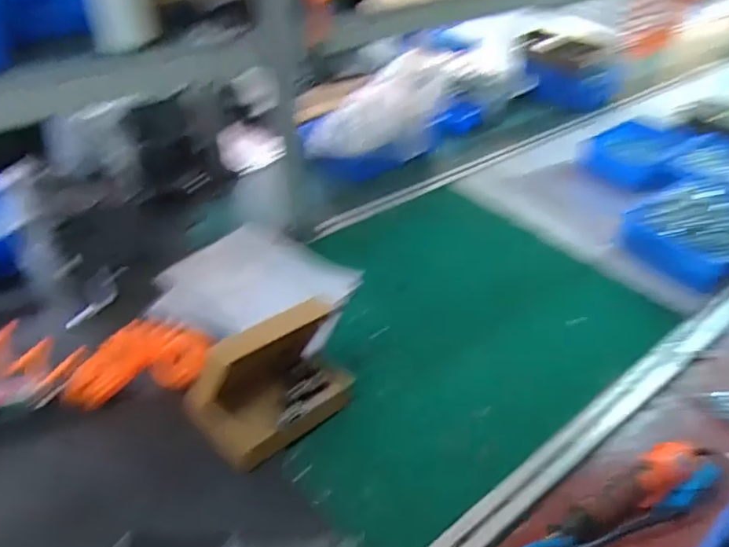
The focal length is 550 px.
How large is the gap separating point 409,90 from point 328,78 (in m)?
0.518

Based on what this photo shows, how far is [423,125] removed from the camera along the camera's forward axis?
1302 millimetres

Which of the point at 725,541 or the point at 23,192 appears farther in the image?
the point at 23,192

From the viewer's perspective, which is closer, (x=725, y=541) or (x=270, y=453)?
(x=725, y=541)

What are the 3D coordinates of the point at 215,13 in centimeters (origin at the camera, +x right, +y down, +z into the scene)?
(-22.3, -39.0, 83.7)

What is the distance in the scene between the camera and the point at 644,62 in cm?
209.2

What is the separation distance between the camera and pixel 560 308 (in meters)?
1.107

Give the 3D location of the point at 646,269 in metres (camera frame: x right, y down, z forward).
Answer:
(0.534, -0.008, 1.015)

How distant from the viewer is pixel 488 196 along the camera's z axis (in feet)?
4.239

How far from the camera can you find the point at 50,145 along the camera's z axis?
119.3cm

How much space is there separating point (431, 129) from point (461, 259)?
0.368 meters

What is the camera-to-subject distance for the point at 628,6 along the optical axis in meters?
2.166

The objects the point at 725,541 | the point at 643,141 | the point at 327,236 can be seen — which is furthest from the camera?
the point at 643,141

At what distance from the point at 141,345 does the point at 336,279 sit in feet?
1.310

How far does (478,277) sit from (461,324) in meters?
0.105

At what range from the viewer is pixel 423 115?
1300mm

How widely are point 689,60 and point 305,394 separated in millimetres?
2147

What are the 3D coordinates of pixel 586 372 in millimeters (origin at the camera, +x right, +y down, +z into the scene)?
(443, 197, 1073)

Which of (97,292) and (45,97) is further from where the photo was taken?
(45,97)

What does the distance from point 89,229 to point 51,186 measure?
0.162 meters

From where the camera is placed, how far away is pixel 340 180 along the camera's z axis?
3.957 feet

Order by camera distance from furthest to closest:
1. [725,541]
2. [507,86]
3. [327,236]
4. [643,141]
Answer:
1. [507,86]
2. [643,141]
3. [327,236]
4. [725,541]

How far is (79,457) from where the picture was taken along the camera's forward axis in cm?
69.9
